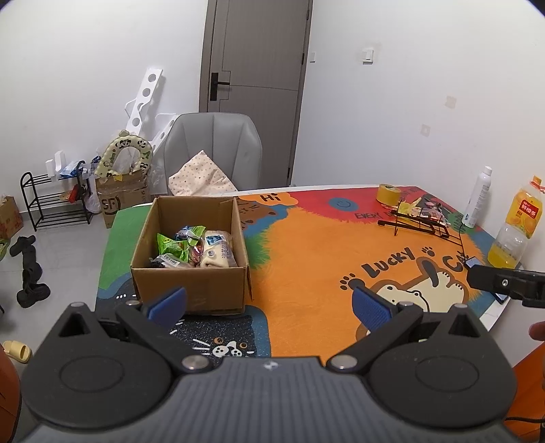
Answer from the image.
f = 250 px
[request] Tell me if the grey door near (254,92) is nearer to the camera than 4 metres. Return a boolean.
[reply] true
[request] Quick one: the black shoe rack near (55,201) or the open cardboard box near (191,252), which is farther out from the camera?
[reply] Of the open cardboard box near (191,252) and the black shoe rack near (55,201), the one farther from the camera is the black shoe rack.
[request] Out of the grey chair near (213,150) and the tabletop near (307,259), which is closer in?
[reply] Of the grey chair near (213,150) and the tabletop near (307,259), the shallower in depth is the tabletop.
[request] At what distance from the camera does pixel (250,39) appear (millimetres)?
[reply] Measured from the camera, pixel (250,39) is 1624 millimetres away.
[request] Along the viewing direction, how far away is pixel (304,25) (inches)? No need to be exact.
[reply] Along the camera's viewing axis, pixel (304,25) is 65 inches out.
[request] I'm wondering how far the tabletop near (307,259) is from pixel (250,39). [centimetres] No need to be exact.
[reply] The Euclidean distance from pixel (250,39) to the tabletop near (307,259) measures 194 centimetres.
